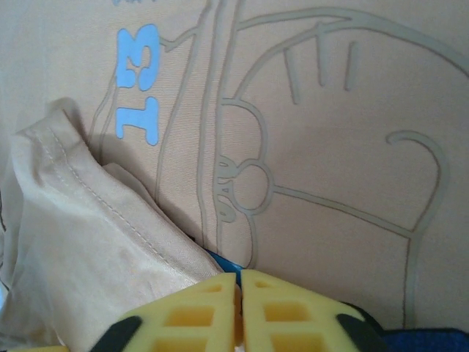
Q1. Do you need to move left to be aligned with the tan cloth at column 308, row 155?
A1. no

